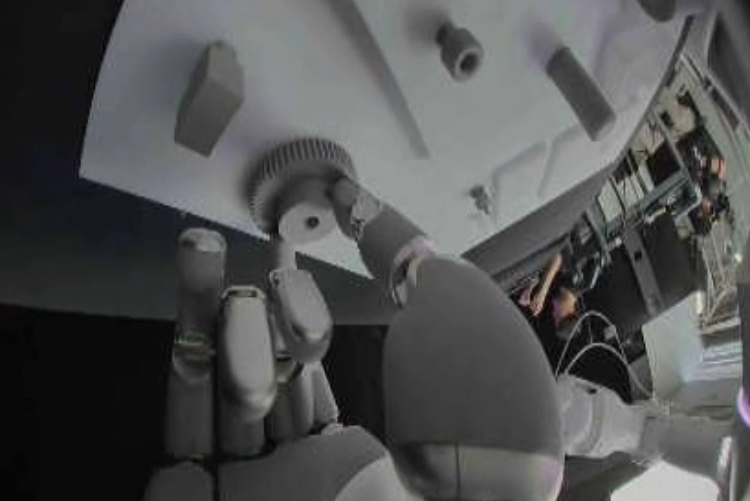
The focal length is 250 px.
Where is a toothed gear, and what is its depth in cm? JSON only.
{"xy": [296, 160], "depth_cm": 10.0}
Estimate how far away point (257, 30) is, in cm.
6.1
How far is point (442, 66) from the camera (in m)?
0.078
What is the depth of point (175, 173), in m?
0.094
